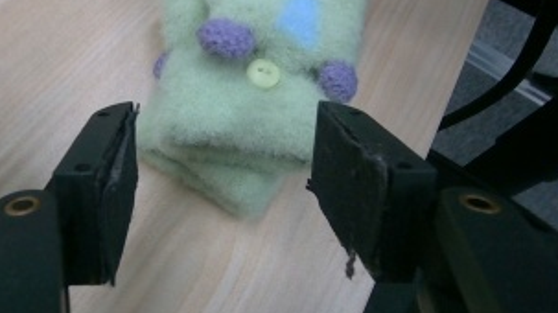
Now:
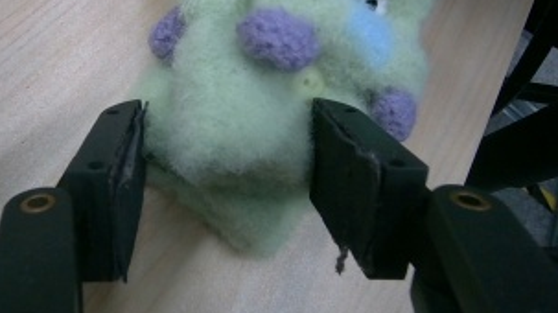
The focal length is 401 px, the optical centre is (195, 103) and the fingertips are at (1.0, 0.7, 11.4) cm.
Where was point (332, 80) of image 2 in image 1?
[284, 65]
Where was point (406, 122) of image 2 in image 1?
[343, 82]
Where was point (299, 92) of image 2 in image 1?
[254, 78]
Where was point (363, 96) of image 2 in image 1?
[311, 74]
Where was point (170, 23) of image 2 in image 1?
[166, 56]
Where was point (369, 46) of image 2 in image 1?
[297, 36]
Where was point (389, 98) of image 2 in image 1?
[326, 69]
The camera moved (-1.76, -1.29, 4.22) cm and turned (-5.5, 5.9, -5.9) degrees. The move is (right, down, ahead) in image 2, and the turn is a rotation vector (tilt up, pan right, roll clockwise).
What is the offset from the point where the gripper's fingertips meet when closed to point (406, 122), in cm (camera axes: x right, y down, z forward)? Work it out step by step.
Same point in image 1: (343, 82)
Lens distortion: small
With the camera's turn undone = (343, 82) rotated by (5.5, -5.9, 5.9) degrees = (302, 57)
Shift in x = 302 − 406 = -104 px
Pixels from centre = 302 − 195 = 107 px
Depth = (focal length × move right − pixels from centre × move ahead) ÷ shift = (401 × (-1.76) − 107 × 4.22) ÷ (-104) = (-705.76 − 451.54) ÷ (-104) = -1157.3 ÷ (-104) = 11.1 cm
Right of the camera = (x − centre x) × depth ÷ focal length = (406 − 195) × 11.1 ÷ 401 = 5.8 cm
Down from the camera = (y − centre y) × depth ÷ focal length = (122 − 103) × 11.1 ÷ 401 = 0.5 cm
Offset = (right, down, depth) − fingertips = (5.8, 0.5, 11.1) − (1.0, 0.7, 11.4) = (4.8, -0.2, -0.3) cm
Would closing now pinch that exact spot? maybe
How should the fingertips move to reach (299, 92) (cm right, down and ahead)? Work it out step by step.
Same point in image 1: (254, 78)
Lens distortion: small
With the camera's turn undone = (254, 78) rotated by (5.5, -5.9, 5.9) degrees = (217, 44)
Shift in x = 217 − 299 = -82 px
Pixels from centre = 217 − 195 = 22 px
Depth = (focal length × move right − pixels from centre × move ahead) ÷ shift = (401 × (-1.76) − 22 × 4.22) ÷ (-82) = (-705.76 − 92.84) ÷ (-82) = -798.6 ÷ (-82) = 9.7 cm
Right of the camera = (x − centre x) × depth ÷ focal length = (299 − 195) × 9.7 ÷ 401 = 2.5 cm
Down from the camera = (y − centre y) × depth ÷ focal length = (92 − 103) × 9.7 ÷ 401 = -0.3 cm
Offset = (right, down, depth) − fingertips = (2.5, -0.3, 9.7) − (1.0, 0.7, 11.4) = (1.5, -1.0, -1.7) cm
Would closing now pinch that exact spot? maybe
